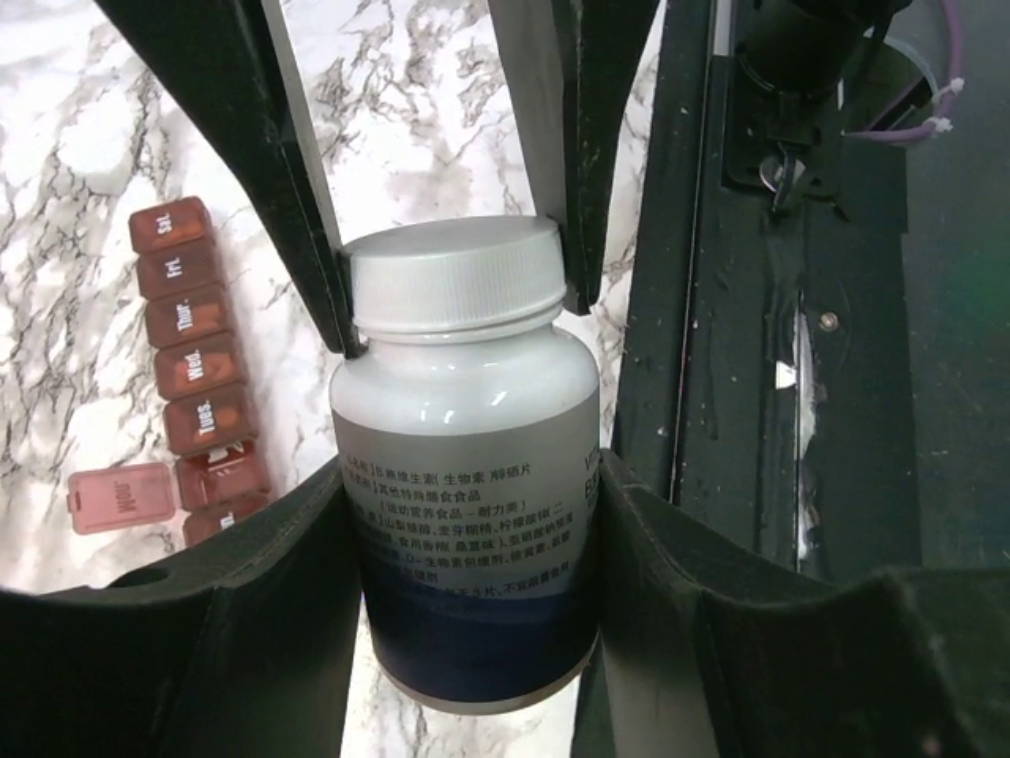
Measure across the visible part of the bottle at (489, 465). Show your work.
Actual size ≈ 4.5 cm
Endpoints: (341, 465), (597, 465)
Size in pixels = 597 − 341 = 256 px
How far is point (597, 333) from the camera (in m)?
0.342
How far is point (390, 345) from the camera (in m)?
0.099
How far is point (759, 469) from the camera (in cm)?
31.9
